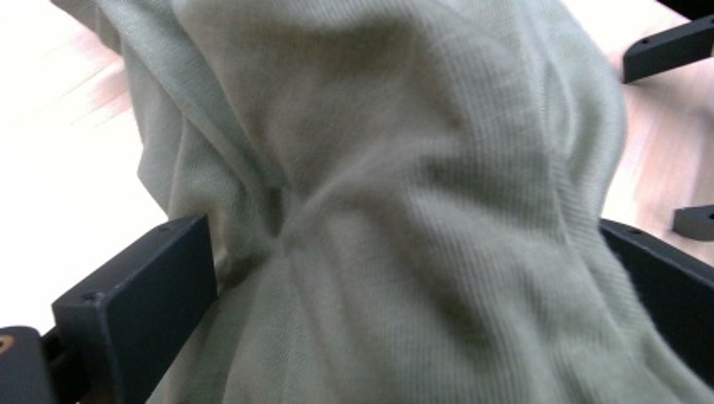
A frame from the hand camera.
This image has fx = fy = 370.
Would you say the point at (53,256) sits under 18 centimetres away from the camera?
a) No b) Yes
b
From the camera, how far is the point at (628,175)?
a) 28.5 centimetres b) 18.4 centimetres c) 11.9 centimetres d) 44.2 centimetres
b
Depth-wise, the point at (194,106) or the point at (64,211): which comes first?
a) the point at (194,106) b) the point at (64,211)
a
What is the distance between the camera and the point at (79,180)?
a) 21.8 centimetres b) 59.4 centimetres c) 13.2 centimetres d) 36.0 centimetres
c
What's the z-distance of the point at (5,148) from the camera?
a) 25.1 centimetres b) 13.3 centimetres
b
